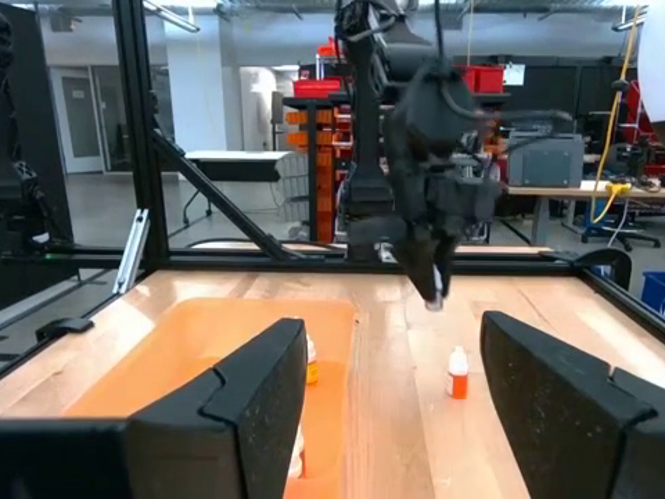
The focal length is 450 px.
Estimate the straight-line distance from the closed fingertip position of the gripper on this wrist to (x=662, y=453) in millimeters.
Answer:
62

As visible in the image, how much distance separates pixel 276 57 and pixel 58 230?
14.089ft

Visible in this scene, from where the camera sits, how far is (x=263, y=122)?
4822mm

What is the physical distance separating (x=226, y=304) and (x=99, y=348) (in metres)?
0.170

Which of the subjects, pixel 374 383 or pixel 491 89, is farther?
pixel 491 89

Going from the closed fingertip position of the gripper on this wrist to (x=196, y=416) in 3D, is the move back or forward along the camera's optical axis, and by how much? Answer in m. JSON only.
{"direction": "back", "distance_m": 0.049}

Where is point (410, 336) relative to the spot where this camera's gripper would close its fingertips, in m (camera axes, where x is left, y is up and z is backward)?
(-0.080, -0.086, -0.431)

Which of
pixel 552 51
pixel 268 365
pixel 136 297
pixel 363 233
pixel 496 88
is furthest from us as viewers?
pixel 552 51

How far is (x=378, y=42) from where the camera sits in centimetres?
48.0

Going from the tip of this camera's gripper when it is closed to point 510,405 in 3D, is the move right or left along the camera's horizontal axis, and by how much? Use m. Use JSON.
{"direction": "right", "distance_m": 0.020}

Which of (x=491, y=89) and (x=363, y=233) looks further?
(x=491, y=89)

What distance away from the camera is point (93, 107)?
4248mm

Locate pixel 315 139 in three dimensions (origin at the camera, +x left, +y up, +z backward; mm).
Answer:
(97, 642, -2633)

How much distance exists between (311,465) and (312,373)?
11.5 cm

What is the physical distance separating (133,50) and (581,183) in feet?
6.999

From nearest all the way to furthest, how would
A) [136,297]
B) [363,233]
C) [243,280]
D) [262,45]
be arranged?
[363,233] < [136,297] < [243,280] < [262,45]

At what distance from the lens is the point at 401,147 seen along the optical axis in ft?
1.433

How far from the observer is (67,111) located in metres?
4.204

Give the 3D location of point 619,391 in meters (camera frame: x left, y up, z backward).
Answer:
(-0.043, -0.021, -0.064)

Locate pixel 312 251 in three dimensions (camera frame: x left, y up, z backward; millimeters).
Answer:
(35, -4, -823)

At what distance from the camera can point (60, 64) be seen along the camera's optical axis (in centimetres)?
412.1

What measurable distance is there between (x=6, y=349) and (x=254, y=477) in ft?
8.919

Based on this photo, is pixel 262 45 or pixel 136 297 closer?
pixel 136 297

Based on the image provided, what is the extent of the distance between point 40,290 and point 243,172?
1.566 metres

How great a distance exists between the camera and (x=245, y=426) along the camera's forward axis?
6.2 centimetres

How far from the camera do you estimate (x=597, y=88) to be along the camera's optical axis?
4.266m

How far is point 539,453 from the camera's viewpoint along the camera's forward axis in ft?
0.258
